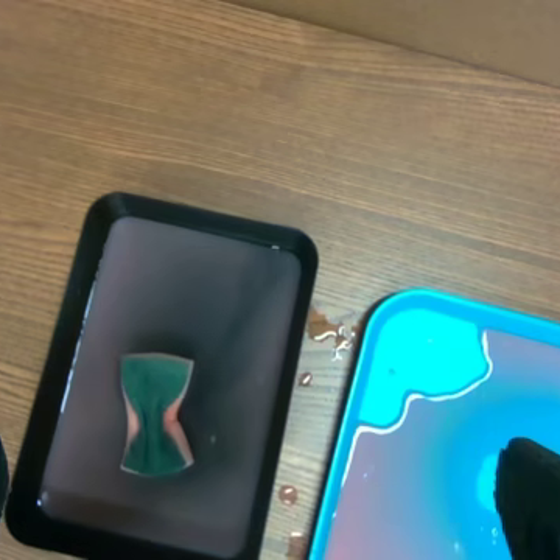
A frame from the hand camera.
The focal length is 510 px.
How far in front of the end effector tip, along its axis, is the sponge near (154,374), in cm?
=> 24.6 centimetres
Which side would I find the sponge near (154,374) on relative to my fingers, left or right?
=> left
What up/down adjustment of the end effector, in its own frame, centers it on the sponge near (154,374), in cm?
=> down 16.2 centimetres
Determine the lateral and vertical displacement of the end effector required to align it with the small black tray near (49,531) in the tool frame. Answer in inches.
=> left 6.2 inches / down 10.8 inches
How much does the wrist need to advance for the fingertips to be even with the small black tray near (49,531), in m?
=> 0.193 metres
